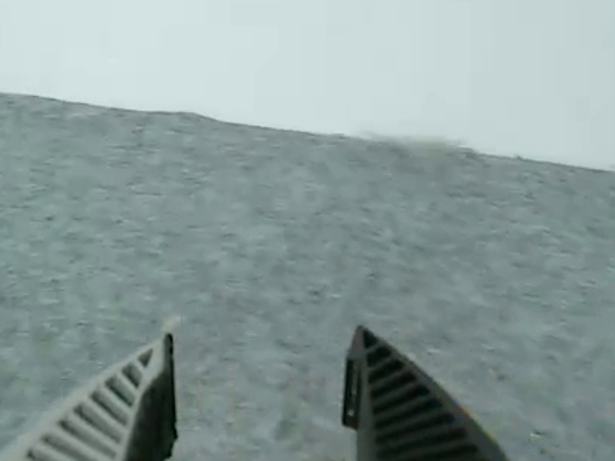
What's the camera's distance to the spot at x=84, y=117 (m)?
approx. 0.402 meters

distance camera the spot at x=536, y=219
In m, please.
approx. 0.367 meters

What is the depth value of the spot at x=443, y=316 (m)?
approx. 0.316 meters

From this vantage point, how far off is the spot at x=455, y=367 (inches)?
approx. 11.7 inches

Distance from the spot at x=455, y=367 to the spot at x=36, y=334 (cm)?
approx. 18.4 centimeters

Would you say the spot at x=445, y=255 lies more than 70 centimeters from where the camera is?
no

